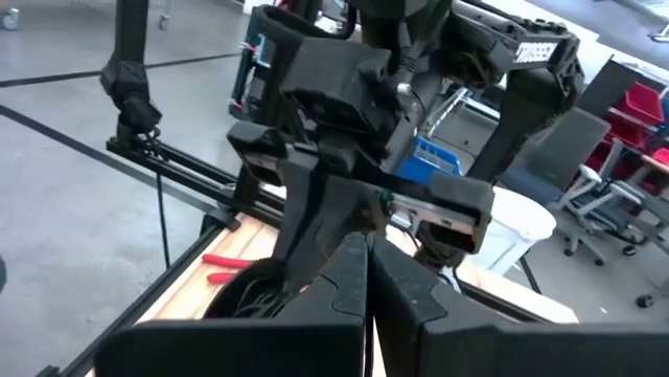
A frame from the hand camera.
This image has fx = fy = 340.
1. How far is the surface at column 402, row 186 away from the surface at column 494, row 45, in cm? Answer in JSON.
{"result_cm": 14.1}
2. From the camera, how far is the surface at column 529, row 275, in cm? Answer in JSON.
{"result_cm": 245.3}
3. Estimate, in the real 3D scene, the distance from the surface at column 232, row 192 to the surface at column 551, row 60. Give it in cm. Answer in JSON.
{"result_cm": 52.6}
